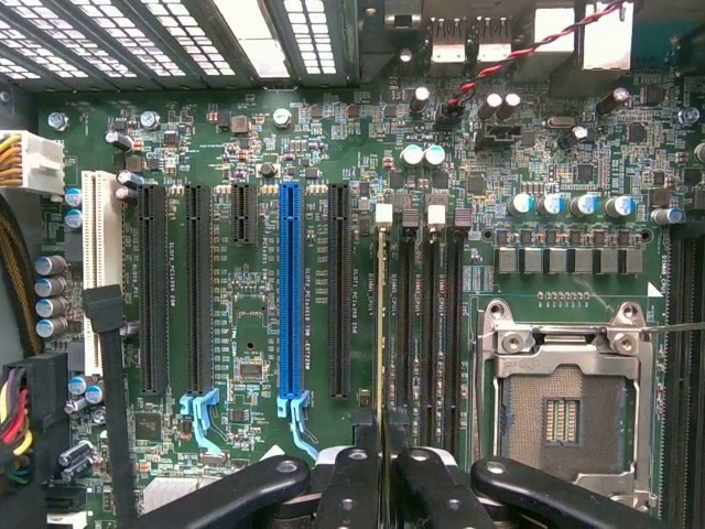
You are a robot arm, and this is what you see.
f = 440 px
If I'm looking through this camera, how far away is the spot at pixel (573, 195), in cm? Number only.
18.3
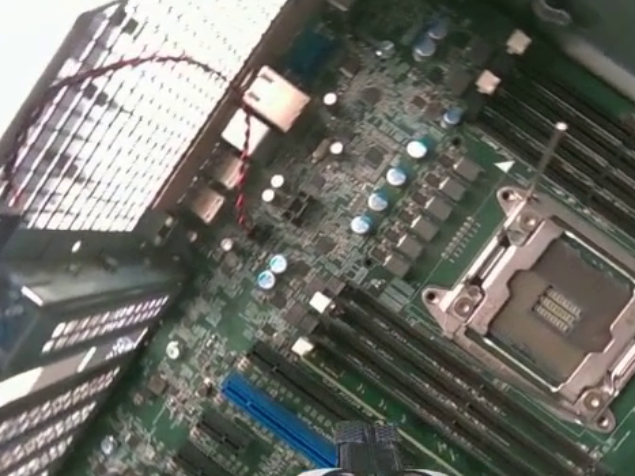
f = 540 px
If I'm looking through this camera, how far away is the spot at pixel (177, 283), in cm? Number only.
24.4
